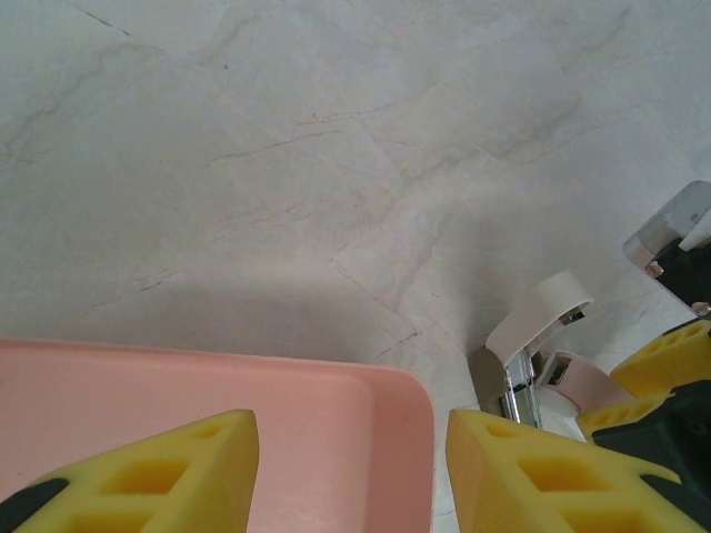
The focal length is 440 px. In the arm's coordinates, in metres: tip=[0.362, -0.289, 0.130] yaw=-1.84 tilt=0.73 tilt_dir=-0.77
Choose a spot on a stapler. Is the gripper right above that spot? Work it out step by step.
Stapler: pixel (532, 333)
Spot straight below the gripper: (254, 387)
Gap right in the picture ~ 0.111 m
Gap up in the picture ~ 0.022 m
Picture right, in the arm's axes = (cos(yaw), sin(yaw)) = (cos(-1.84), sin(-1.84)) = (-0.266, -0.964)
Picture up, in the arm's axes = (-sin(yaw), cos(yaw)) = (0.964, -0.266)
Move = gap right * picture right + gap up * picture up = 0.111 * (-0.266, -0.964) + 0.022 * (0.964, -0.266) = (-0.008, -0.113) m
Target = tip + move = (0.362, -0.289) + (-0.008, -0.113) = (0.354, -0.402) m
Length of the move = sqrt((-0.008)**2 + (-0.113)**2) = 0.113 m
Lined up (within 0.02 m)? 0.113 >= 0.02, so no
